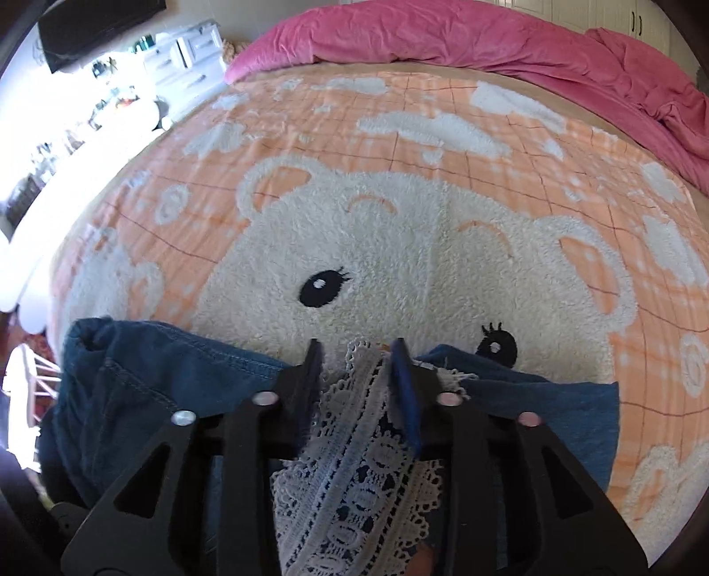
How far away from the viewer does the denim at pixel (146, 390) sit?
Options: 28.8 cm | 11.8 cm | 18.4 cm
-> 11.8 cm
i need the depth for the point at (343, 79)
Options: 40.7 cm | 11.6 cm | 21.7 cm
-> 40.7 cm
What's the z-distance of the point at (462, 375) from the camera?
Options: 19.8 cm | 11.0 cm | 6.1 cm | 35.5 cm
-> 11.0 cm
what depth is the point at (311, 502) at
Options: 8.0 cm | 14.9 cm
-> 8.0 cm
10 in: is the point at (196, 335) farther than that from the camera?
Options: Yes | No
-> No
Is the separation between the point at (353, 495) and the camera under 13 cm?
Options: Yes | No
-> Yes
